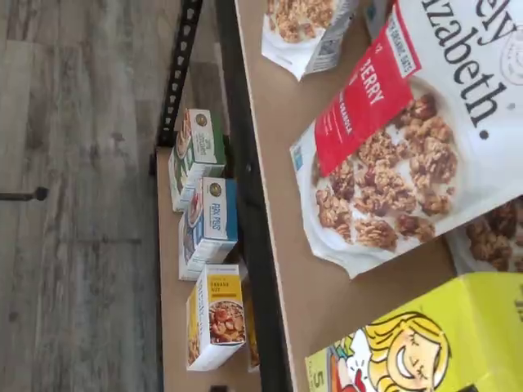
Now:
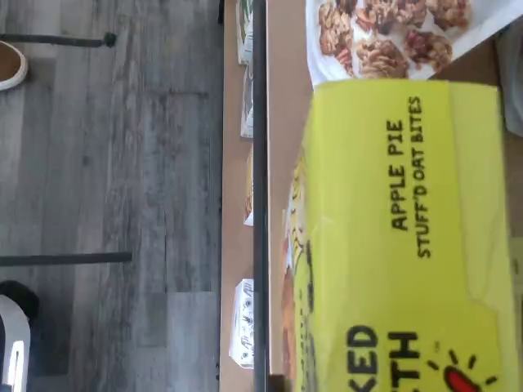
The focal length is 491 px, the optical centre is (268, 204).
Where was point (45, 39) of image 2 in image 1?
out of view
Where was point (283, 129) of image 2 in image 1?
[293, 286]
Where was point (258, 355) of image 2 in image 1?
out of view
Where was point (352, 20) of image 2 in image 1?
[351, 205]
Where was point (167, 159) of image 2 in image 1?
[100, 308]
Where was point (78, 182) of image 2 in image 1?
[4, 341]
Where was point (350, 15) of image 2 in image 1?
[348, 201]
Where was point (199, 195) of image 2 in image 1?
[136, 343]
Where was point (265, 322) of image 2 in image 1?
out of view
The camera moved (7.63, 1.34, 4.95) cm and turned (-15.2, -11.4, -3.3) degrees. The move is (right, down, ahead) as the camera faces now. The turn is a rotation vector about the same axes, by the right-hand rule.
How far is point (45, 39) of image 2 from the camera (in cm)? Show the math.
In image 1: out of view, so can't triangulate
Estimated depth ≈ 106.0 cm
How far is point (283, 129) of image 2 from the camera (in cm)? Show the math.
In image 1: (293, 286)
Lens distortion: small
With the camera's turn undone = (293, 286) rotated by (15.2, 11.4, 3.3) degrees = (392, 159)
Parallax in x = 392 - 283 = 109 px
Pixels from centre = 392 - 268 = 124 px
Depth = (focal length × move right - pixels from centre × move ahead) / parallax = (491 × 7.63 - 124 × 4.95) / 109 = (3746.33 - 613.8) / 109 = 3132.53 / 109 = 28.7 cm
